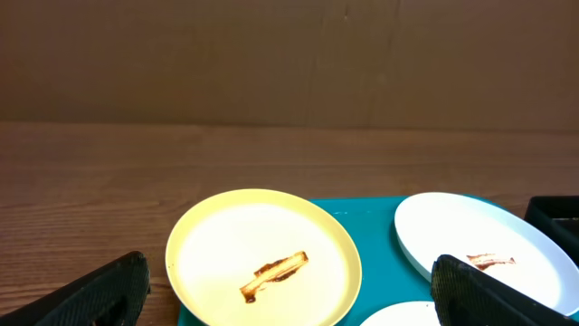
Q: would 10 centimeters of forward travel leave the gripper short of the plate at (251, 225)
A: yes
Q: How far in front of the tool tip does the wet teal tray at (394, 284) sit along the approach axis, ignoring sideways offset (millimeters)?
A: 140 millimeters
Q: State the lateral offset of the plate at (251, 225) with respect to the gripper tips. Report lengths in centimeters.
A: 4.3 centimeters to the left
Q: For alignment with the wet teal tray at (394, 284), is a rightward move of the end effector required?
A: yes
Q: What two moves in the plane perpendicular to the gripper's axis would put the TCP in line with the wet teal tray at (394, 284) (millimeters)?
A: 105 millimeters to the right / 166 millimeters down
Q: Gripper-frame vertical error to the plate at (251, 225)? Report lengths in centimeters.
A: 13.6 centimeters down
